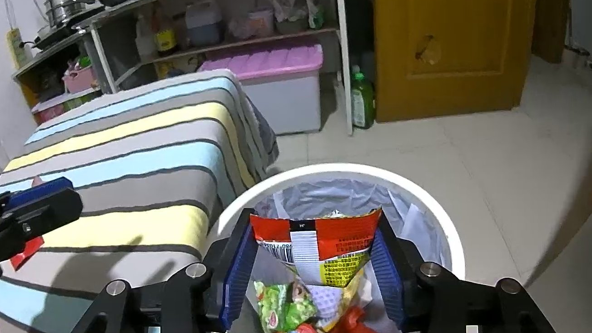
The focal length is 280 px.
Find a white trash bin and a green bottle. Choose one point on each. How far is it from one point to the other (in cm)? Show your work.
White trash bin: pixel (308, 178), depth: about 32.4 cm
Green bottle: pixel (361, 88), depth: about 107.8 cm
Difference in the image plane: about 33.7 cm
Depth difference = 107.8 - 32.4 = 75.4 cm
Straight-line distance = sqrt(difference in the image plane^2 + depth difference^2) = sqrt(33.7^2 + 75.4^2) = 82.6 cm
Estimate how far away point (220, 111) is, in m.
0.392
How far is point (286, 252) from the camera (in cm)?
11.0
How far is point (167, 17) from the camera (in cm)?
112.4
